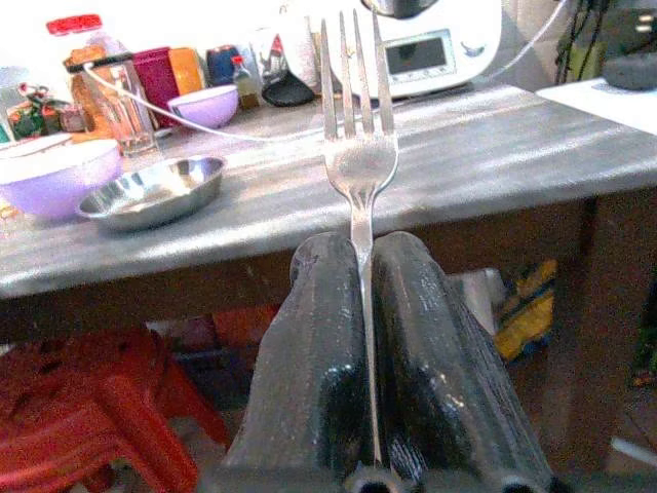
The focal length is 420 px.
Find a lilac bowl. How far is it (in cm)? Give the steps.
Pixel: (210, 107)
Opposite edges: (181, 116), (238, 101)
Span in pixels = sqrt((238 - 181)^2 + (116 - 101)^2) = 59 px
Real span ≈ 10.9 cm
Distance from the camera = focal length * real span / span in pixels = 420 * 10.9 / 59 = 77.6 cm
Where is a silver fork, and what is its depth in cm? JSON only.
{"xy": [361, 159], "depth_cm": 12.4}
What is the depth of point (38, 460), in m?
0.57
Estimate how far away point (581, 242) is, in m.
0.37
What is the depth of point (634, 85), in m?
0.51
